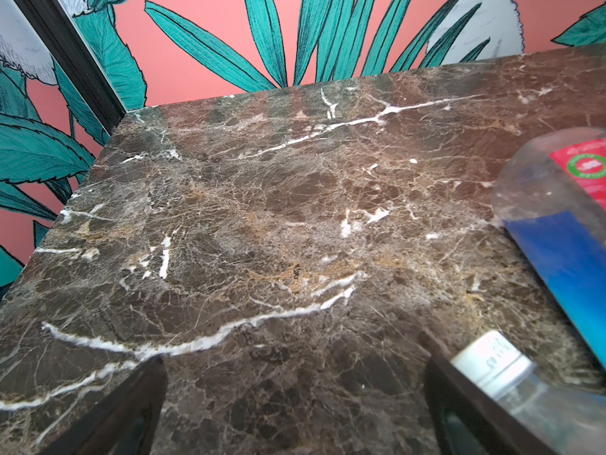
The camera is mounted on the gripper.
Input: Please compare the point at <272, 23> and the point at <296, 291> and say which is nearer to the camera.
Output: The point at <296, 291>
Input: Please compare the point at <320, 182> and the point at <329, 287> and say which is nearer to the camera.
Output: The point at <329, 287>
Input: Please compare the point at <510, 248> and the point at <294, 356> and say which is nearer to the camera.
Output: The point at <294, 356>
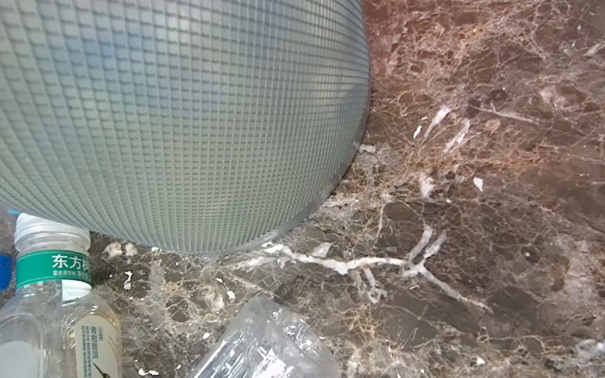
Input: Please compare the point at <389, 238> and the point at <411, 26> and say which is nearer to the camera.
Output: The point at <389, 238>
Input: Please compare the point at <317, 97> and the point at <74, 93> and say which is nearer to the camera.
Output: The point at <74, 93>
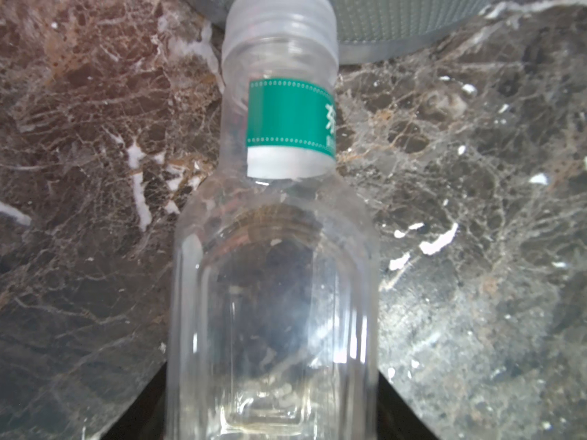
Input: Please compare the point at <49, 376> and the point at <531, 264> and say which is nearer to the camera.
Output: The point at <49, 376>
